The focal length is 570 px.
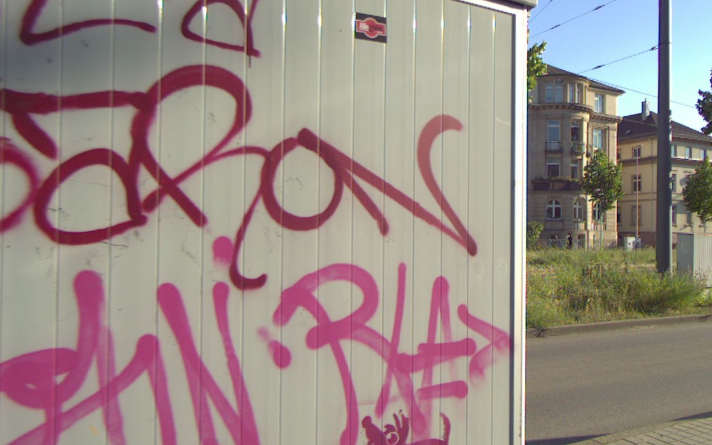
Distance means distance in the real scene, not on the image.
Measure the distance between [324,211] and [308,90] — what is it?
0.28m

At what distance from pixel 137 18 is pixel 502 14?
3.58ft

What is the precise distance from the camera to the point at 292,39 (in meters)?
1.37

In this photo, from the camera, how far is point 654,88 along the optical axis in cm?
1300

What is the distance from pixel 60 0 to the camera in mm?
1170

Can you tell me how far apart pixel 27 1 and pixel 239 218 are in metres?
0.60

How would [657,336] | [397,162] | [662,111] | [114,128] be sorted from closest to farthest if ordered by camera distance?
[114,128] < [397,162] < [657,336] < [662,111]

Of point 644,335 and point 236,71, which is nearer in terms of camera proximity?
point 236,71

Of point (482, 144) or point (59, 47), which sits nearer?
point (59, 47)

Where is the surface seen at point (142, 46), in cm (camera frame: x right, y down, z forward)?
(-47, -38, 132)

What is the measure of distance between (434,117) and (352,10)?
0.37 meters

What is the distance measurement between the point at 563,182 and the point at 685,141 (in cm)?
2301

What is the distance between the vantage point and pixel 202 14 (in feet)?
4.50

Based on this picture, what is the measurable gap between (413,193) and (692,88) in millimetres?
16422

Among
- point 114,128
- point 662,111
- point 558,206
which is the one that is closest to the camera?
point 114,128

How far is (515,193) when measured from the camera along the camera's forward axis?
1.76 meters

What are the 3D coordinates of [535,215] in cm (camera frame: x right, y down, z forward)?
(1734, -71, 5374)

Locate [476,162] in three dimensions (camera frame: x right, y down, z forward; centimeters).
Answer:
(39, -18, 180)

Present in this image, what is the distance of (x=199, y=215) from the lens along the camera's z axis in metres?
1.35

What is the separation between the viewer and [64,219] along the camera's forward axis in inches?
50.3

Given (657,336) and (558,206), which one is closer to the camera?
(657,336)

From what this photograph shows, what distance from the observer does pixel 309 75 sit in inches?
54.3

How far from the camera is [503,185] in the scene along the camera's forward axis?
1820 mm
